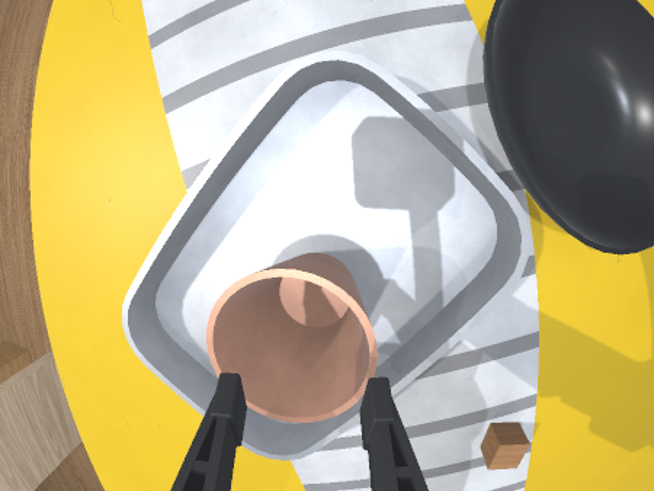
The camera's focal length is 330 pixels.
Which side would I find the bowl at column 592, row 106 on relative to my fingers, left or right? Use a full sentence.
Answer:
Measured against the claw, the bowl lies right.
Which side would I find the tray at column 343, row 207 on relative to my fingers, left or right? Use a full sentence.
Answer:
Measured against the claw, the tray lies right.
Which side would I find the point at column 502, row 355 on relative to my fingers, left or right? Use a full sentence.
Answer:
Measured against the claw, the point at column 502, row 355 lies right.
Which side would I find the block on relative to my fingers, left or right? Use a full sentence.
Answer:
Measured against the claw, the block lies right.
